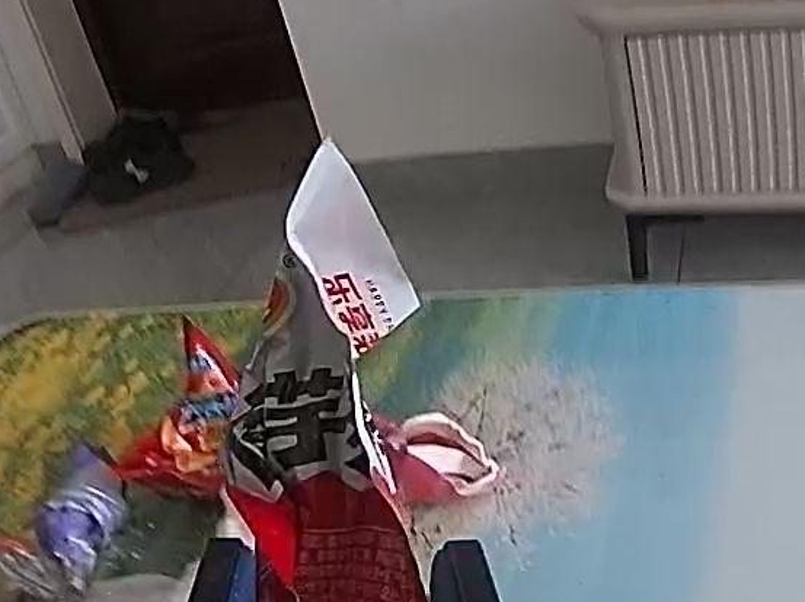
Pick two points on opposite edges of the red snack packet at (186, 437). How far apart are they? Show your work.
Actual size: about 6.6 cm
Opposite edges: (163, 487), (224, 356)
Size in the image = sqrt((224 - 163)^2 + (487 - 356)^2) = 145 px
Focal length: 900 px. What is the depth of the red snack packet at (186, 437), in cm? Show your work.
Distance = focal length * actual size / size in the image = 900 * 6.6 / 145 = 41.0 cm
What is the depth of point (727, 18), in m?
0.990
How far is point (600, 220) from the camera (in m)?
1.440
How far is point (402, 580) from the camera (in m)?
0.128
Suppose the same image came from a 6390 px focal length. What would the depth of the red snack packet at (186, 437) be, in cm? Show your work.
Distance = focal length * actual size / size in the image = 6390 * 6.6 / 145 = 290.9 cm
